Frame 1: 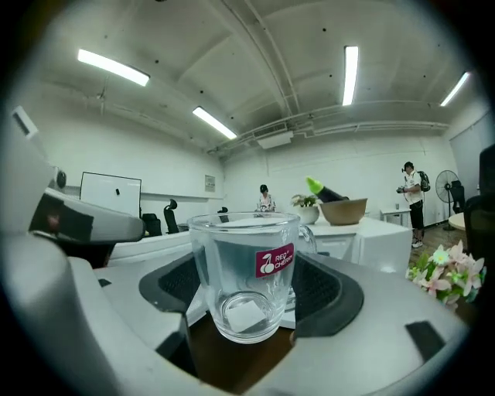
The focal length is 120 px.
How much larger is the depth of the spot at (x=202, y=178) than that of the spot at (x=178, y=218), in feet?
2.6 ft
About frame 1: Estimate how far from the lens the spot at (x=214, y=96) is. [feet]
7.1 ft
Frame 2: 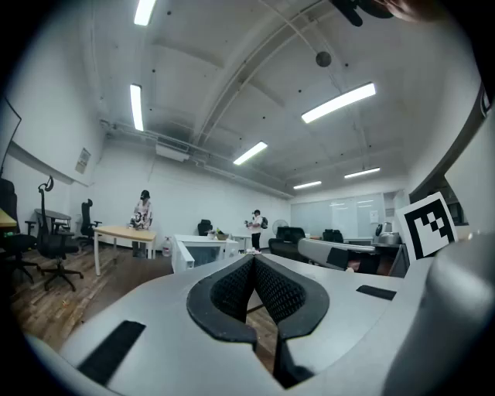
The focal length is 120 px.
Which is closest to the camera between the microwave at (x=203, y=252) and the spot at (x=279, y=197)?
the microwave at (x=203, y=252)
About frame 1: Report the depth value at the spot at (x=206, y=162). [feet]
13.2 ft
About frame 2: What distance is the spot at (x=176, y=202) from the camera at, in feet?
11.3 ft
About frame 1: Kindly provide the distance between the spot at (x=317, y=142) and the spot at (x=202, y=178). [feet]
12.7 ft
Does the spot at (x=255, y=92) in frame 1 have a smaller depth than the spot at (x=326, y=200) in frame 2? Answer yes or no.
yes
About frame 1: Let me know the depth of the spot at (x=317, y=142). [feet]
9.7 ft
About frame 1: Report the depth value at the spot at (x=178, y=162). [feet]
10.2 ft
